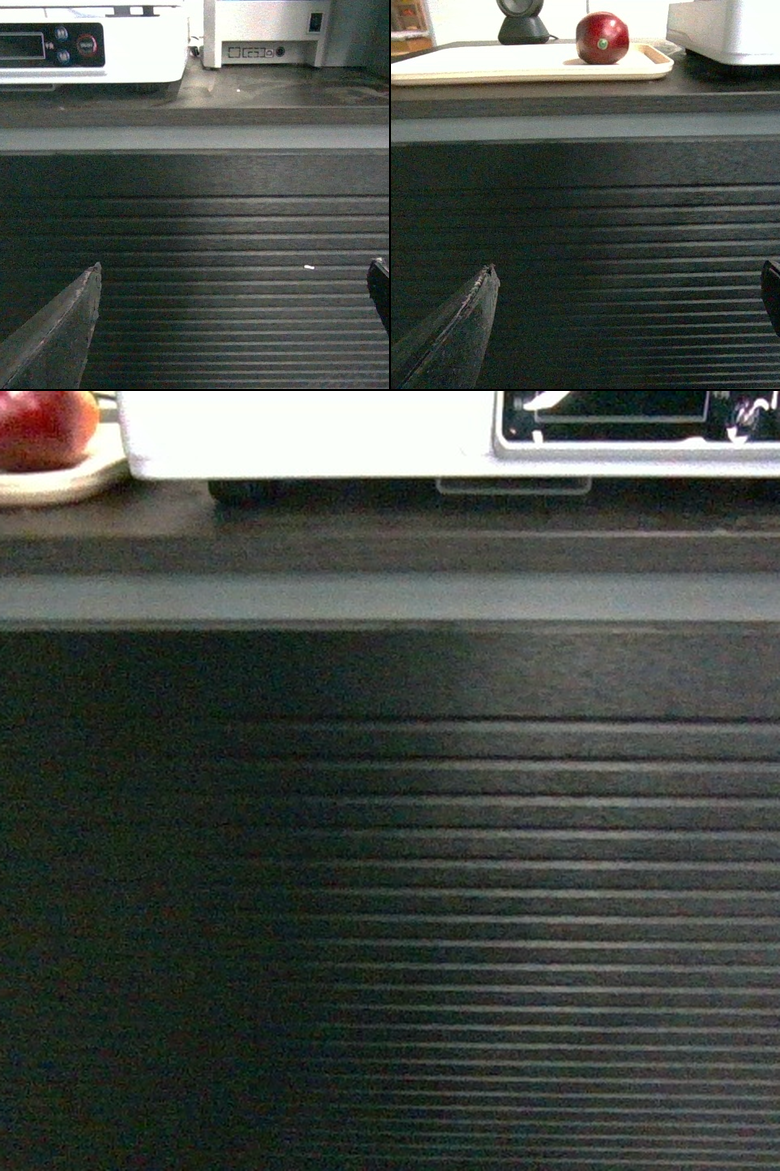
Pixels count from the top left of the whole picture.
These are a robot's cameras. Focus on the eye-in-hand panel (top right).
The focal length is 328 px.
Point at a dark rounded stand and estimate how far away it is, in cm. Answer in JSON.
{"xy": [522, 24], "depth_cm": 58.4}
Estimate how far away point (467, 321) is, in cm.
8.0
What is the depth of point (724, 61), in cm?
30.4
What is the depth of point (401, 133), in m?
0.287
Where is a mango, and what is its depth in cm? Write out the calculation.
Position in the image: (602, 36)
Opposite edges: (576, 38), (628, 38)
Span in pixels = 628 - 576 = 52 px
Real span ≈ 5.7 cm
Depth = focal length * real span / span in pixels = 328 * 5.7 / 52 = 36.0 cm
